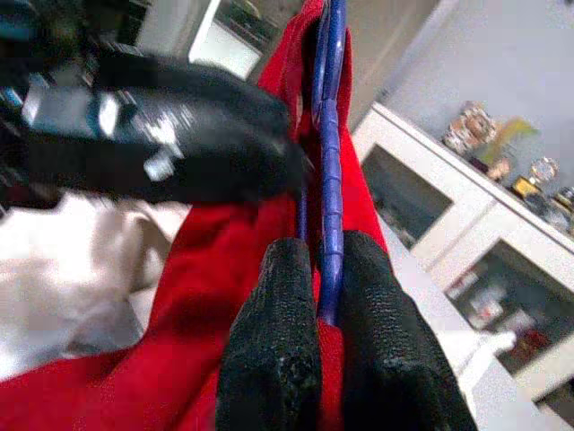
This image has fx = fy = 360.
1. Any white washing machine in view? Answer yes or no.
no
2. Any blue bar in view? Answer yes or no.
yes
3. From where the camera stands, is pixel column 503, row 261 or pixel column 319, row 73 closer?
pixel column 319, row 73
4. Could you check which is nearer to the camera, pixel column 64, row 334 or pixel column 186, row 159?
pixel column 186, row 159
